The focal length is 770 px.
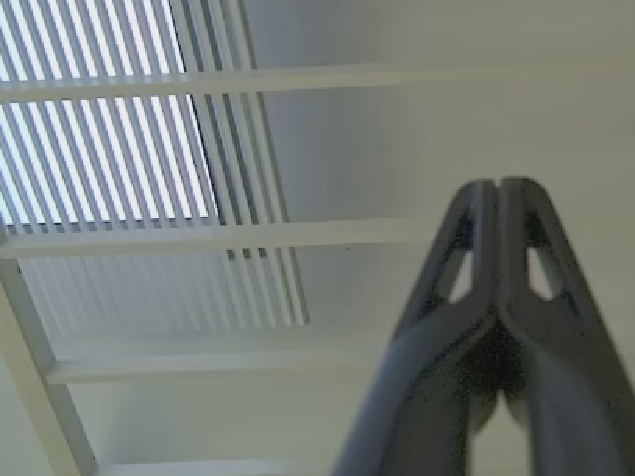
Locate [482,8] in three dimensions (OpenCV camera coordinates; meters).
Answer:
(0.221, -0.306, 0.981)

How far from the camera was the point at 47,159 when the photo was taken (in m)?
1.08

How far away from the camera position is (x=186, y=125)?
101.2 cm

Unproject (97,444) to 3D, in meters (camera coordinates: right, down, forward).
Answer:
(-0.324, 0.312, 1.308)

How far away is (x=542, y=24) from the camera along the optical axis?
97.5cm

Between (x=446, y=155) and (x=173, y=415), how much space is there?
1.930ft

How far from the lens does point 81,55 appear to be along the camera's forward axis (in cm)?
97.5

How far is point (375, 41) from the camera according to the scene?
1.03 meters

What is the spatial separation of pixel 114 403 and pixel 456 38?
0.78 m

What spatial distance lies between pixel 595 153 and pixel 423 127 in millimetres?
257

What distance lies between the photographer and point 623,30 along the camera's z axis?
0.96 m

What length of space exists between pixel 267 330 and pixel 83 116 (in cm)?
41.2

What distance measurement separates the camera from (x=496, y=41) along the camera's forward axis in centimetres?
100.2

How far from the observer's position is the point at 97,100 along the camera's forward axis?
0.99 meters

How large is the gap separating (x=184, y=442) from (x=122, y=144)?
49.4cm

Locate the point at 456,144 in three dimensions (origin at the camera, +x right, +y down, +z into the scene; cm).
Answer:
(20.4, -13.5, 109.8)

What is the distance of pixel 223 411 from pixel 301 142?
0.44 metres

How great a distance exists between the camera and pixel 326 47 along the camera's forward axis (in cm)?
105.2

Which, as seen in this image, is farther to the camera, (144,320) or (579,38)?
(144,320)
